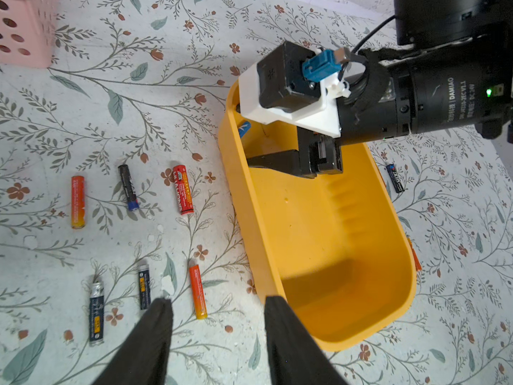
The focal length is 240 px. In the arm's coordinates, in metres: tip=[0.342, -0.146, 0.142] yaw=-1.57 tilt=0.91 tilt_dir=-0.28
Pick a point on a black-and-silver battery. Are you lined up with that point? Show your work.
Black-and-silver battery: at (97, 287)
Going straight down, the gripper lands at: (172, 291)
Offset right in the picture ≈ -0.062 m
Offset up in the picture ≈ 0.004 m
Picture right, in the arm's axes = (cos(yaw), sin(yaw)) = (cos(-1.57), sin(-1.57)) = (0.001, -1.000)
Picture up, in the arm's axes = (-sin(yaw), cos(yaw)) = (1.000, 0.001)
Move = offset right × picture right + offset up × picture up = -0.062 × (0.001, -1.000) + 0.004 × (1.000, 0.001) = (0.004, 0.062) m
Goal = tip + move = (0.342, -0.146) + (0.004, 0.062) = (0.346, -0.084) m
Distance to move = √(0.004² + 0.062²) = 0.062 m
Lined up (within 0.02 m)? 0.062 ≥ 0.02, so no
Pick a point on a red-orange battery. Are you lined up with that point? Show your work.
Red-orange battery: at (180, 170)
Going straight down, the gripper lands at: (172, 291)
Offset right in the picture ≈ -0.003 m
Offset up in the picture ≈ 0.106 m
Picture right, in the arm's axes = (cos(yaw), sin(yaw)) = (cos(-1.57), sin(-1.57)) = (0.001, -1.000)
Picture up, in the arm's axes = (-sin(yaw), cos(yaw)) = (1.000, 0.001)
Move = offset right × picture right + offset up × picture up = -0.003 × (0.001, -1.000) + 0.106 × (1.000, 0.001) = (0.106, 0.003) m
Goal = tip + move = (0.342, -0.146) + (0.106, 0.003) = (0.448, -0.143) m
Distance to move = √(0.106² + 0.003²) = 0.106 m
Lined up (within 0.02 m)? 0.106 ≥ 0.02, so no
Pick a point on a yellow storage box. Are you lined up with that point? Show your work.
Yellow storage box: at (325, 242)
Going straight down, the gripper lands at: (172, 291)
Offset right in the picture ≈ 0.175 m
Offset up in the picture ≈ 0.048 m
Picture right, in the arm's axes = (cos(yaw), sin(yaw)) = (cos(-1.57), sin(-1.57)) = (0.001, -1.000)
Picture up, in the arm's axes = (-sin(yaw), cos(yaw)) = (1.000, 0.001)
Move = offset right × picture right + offset up × picture up = 0.175 × (0.001, -1.000) + 0.048 × (1.000, 0.001) = (0.048, -0.175) m
Goal = tip + move = (0.342, -0.146) + (0.048, -0.175) = (0.390, -0.321) m
Distance to move = √(0.048² + (-0.175)²) = 0.181 m
Lined up (within 0.02 m)? 0.181 ≥ 0.02, so no
